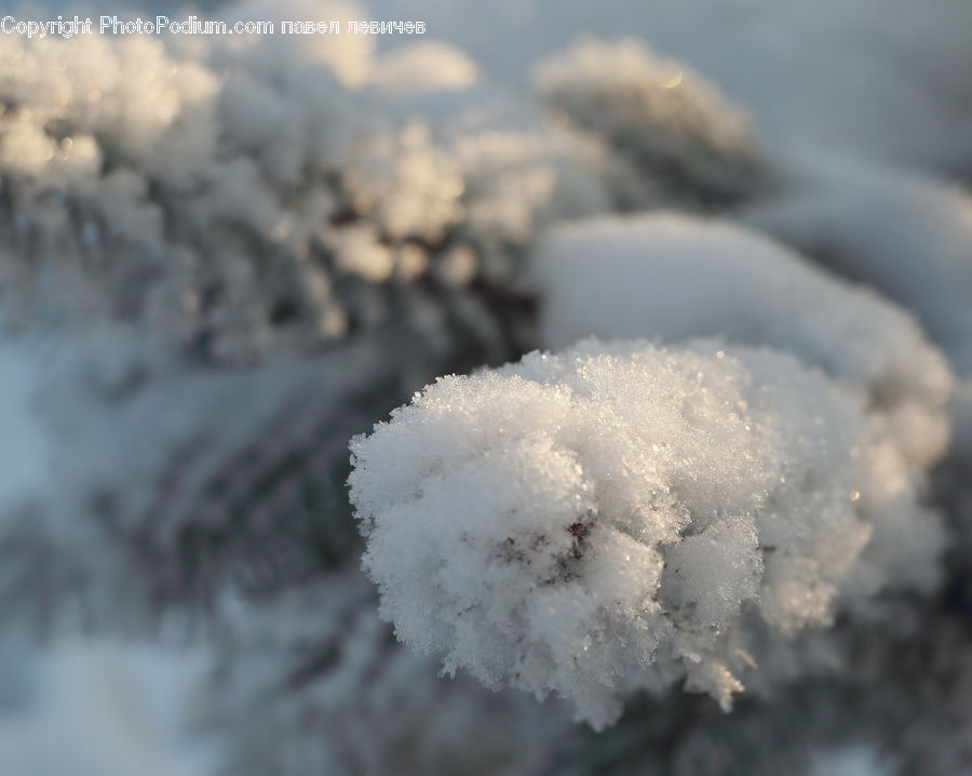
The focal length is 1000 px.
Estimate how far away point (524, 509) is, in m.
0.098
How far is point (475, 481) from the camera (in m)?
0.100
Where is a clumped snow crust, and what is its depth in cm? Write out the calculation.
Location: (630, 517)
Edges: (362, 530), (915, 499)
Apparent span = sqrt((915 - 362)**2 + (530 - 499)**2) = 554 px
Physical span ~ 6.0 cm
Depth = focal length * physical span / apparent span = 1000 * 6.0 / 554 = 10.8 cm
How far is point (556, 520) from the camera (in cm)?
9.9
